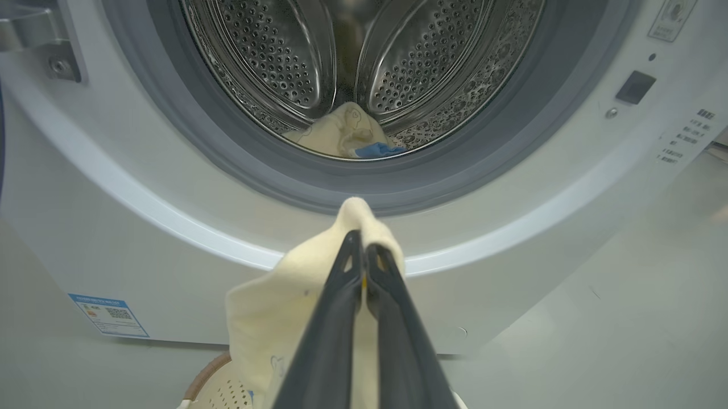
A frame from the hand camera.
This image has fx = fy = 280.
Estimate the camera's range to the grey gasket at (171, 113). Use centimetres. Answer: 19.8 centimeters.
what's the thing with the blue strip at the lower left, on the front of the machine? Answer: a label sticker
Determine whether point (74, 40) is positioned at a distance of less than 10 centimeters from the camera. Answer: No.
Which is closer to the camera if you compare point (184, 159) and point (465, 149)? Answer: Point (184, 159).
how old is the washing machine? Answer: i can't tell its age from the photo.
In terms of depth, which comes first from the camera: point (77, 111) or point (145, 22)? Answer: Point (145, 22).
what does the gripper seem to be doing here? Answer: it seems to be moving laundry between a basket and a washing machine.
